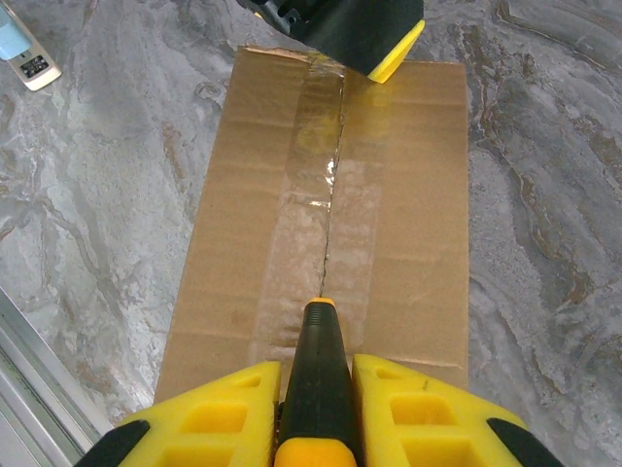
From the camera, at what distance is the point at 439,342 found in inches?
6.28

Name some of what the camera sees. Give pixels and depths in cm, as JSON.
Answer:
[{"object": "express box", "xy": [408, 224], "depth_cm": 18.4}, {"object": "black cutter", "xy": [318, 350], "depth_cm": 9.2}]

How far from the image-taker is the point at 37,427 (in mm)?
314

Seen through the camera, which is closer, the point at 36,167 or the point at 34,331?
the point at 34,331

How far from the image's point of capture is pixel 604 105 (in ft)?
1.268

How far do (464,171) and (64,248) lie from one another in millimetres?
358

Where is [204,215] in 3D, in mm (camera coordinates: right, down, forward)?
(-53, -9, 185)

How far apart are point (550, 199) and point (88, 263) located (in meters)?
0.440

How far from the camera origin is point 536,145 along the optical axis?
375mm

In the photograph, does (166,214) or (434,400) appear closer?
(434,400)

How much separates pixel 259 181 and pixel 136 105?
291 mm

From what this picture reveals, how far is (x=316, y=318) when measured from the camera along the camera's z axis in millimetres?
119

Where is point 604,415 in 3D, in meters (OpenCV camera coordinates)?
(0.233, 0.145, 0.300)

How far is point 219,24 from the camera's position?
1.434 feet

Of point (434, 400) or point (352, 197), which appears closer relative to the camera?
point (434, 400)

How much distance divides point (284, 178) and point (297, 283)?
0.179 feet

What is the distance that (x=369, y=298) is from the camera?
17.1cm

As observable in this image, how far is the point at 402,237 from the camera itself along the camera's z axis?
18.1cm
